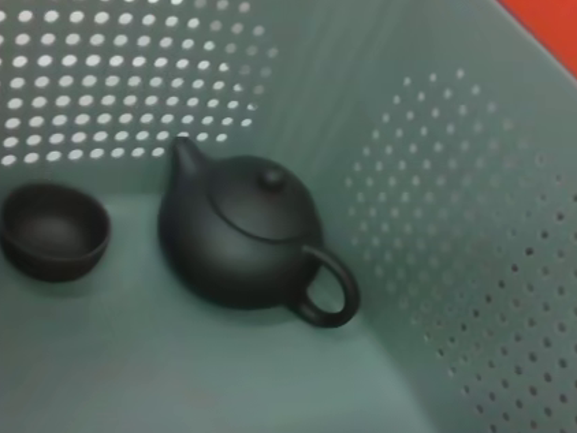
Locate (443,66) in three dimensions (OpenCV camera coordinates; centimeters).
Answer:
(6.4, -6.2, 35.0)

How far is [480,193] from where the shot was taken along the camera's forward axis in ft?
1.116

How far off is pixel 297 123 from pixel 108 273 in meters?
0.116

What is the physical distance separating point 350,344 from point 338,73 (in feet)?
0.426

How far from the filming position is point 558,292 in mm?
314

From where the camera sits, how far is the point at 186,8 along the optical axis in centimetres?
35.0

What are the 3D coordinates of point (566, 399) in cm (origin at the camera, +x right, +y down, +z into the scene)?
(10.7, 7.1, 32.0)

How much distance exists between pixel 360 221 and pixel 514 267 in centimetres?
9.2

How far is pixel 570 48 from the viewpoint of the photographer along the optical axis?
0.987 ft

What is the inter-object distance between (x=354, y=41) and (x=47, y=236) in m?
0.162

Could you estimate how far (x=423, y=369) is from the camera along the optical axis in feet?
1.249

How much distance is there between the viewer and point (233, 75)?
1.257ft

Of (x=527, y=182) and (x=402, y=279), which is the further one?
(x=402, y=279)

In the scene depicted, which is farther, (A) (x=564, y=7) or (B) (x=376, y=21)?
(B) (x=376, y=21)

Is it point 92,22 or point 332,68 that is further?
point 332,68

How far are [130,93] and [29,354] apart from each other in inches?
4.74

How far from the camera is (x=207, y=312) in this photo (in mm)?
384

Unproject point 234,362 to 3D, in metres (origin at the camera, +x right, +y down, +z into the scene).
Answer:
(-0.024, 0.066, 0.371)

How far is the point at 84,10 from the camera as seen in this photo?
327 millimetres

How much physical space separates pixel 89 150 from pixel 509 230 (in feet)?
0.617

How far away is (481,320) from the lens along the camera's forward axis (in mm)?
348
